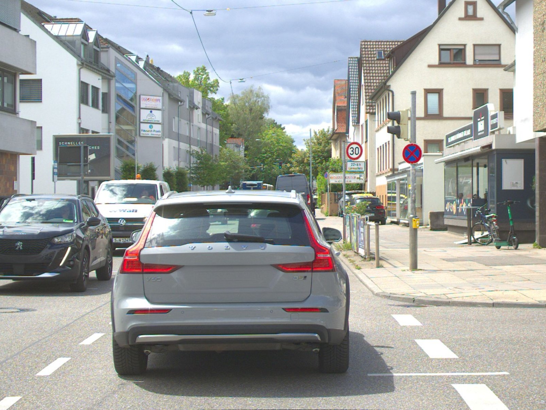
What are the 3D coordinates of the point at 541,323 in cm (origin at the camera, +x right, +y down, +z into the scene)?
(307, 134, 1336)

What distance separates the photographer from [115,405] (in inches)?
319

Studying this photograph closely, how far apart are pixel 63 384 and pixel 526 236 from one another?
75.0ft

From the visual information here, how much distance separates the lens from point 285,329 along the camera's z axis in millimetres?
8127

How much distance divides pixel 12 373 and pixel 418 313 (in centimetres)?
683

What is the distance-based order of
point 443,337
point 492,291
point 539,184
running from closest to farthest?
point 443,337 → point 492,291 → point 539,184

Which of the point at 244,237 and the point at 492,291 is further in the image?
the point at 492,291

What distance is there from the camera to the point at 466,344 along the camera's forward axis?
11425 mm

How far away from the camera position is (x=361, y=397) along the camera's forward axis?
27.1 feet

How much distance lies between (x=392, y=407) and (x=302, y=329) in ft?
2.68

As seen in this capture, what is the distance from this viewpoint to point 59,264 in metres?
18.0

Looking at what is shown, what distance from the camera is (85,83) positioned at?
261 feet

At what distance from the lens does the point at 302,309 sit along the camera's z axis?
8.24 meters

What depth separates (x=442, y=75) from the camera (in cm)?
6589

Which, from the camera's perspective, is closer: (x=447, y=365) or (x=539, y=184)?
(x=447, y=365)

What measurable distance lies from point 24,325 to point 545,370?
623cm

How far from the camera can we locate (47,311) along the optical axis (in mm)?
14878

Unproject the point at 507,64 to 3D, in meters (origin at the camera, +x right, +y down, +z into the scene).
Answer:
(13.24, -7.89, 65.80)

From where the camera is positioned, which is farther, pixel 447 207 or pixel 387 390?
pixel 447 207

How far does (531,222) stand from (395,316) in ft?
65.7

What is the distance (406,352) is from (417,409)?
9.76 ft

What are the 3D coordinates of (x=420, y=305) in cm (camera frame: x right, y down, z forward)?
(208, 142, 1650)

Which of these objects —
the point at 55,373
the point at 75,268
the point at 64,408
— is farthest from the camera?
the point at 75,268
